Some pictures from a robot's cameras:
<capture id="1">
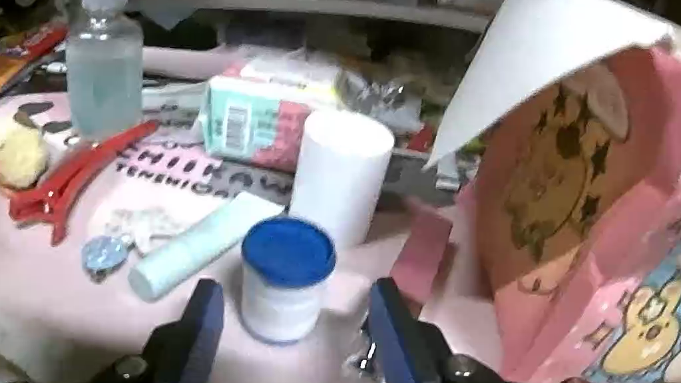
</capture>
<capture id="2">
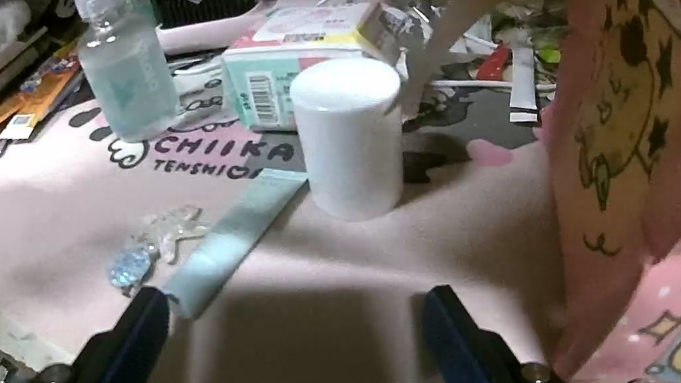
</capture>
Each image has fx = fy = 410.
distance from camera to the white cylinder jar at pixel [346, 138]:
13.5 centimetres
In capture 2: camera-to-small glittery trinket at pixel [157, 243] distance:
16.6 centimetres
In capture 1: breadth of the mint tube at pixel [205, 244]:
1.8 centimetres
